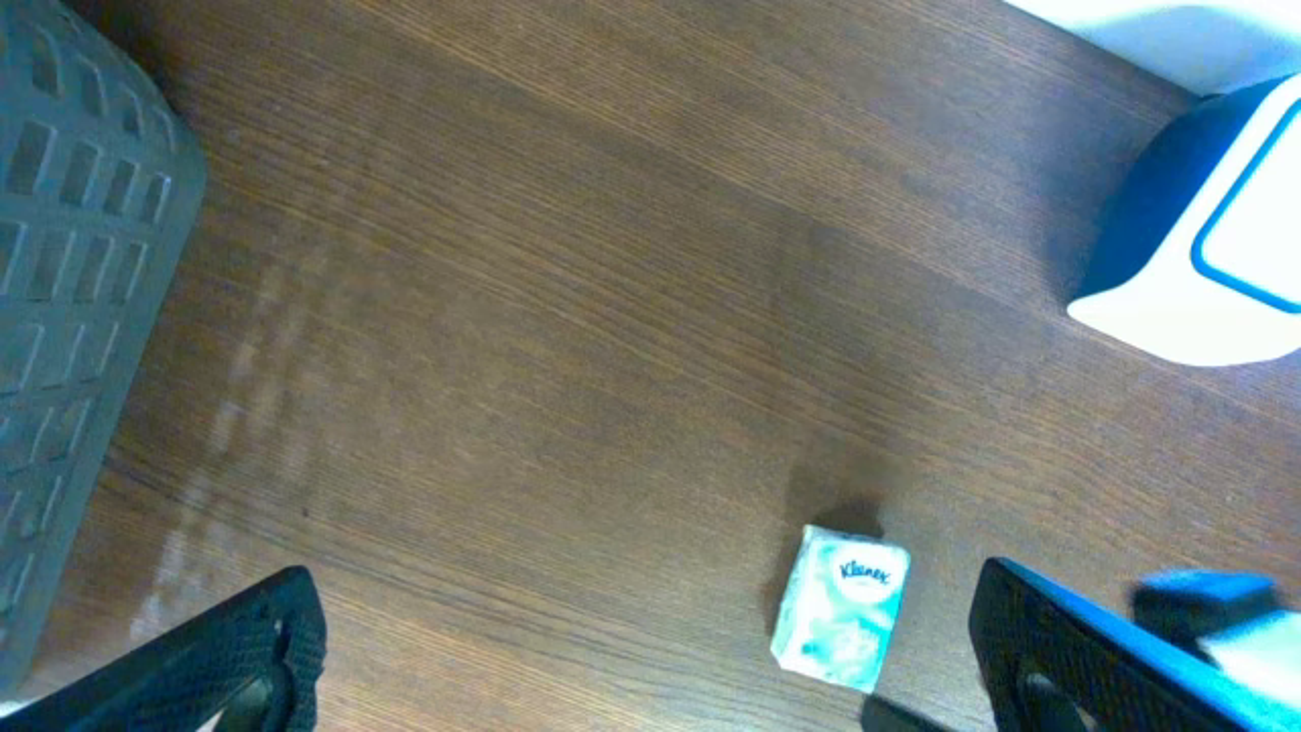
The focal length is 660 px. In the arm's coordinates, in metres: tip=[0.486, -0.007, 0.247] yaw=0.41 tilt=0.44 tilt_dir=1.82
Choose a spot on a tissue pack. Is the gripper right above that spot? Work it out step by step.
Tissue pack: at (842, 598)
Going straight down, the gripper lands at: (613, 422)
Offset right in the image ≈ 0.114 m
Offset up in the image ≈ -0.086 m
Image right, in the arm's axes = (cos(yaw), sin(yaw)) = (cos(0.41), sin(0.41)) = (0.917, 0.399)
Image up, in the arm's axes = (-sin(yaw), cos(yaw)) = (-0.399, 0.917)
Move = offset right × image right + offset up × image up = 0.114 × (0.917, 0.399) + (-0.086) × (-0.399, 0.917) = (0.139, -0.033) m
New position = tip + move = (0.486, -0.007) + (0.139, -0.033) = (0.625, -0.040) m
Length of the move = √(0.139² + (-0.033)²) = 0.143 m
Lined up (within 0.02 m)? 0.143 ≥ 0.02, so no
